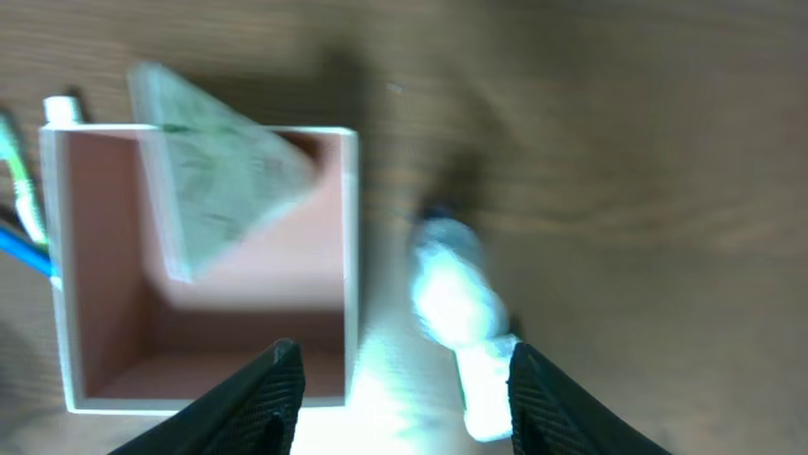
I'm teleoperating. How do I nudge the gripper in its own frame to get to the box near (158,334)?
21.7 centimeters left, 16.7 centimeters down and 21.6 centimeters forward
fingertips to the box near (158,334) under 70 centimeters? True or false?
True
